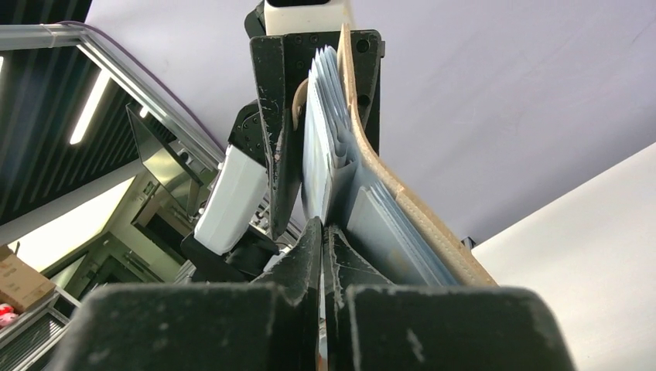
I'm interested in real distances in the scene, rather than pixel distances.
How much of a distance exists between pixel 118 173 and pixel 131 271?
140.8 centimetres

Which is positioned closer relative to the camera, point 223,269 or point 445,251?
point 445,251

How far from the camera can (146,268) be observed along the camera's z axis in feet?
15.606

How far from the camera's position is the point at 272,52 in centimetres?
19.7

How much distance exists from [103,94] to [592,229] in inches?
145.66

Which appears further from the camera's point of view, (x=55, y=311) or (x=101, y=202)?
(x=101, y=202)

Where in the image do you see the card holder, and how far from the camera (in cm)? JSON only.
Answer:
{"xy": [402, 209], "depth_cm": 10.2}

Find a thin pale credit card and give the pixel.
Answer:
[317,154]

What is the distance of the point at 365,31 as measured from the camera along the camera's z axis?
0.192m

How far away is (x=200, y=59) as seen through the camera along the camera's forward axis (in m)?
0.693

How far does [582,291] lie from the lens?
433 mm

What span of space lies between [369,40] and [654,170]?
21.15 inches

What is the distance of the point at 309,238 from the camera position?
11.5 centimetres

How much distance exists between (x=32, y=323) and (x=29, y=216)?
120.0 centimetres

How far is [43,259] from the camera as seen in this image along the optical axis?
155.60 inches

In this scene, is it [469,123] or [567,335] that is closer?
[567,335]

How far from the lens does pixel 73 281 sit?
440.2cm

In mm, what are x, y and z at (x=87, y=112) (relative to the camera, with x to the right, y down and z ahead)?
(-2202, -686, 3059)

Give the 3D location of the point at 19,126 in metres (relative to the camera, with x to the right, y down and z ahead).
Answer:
(-2.386, -0.470, 2.581)
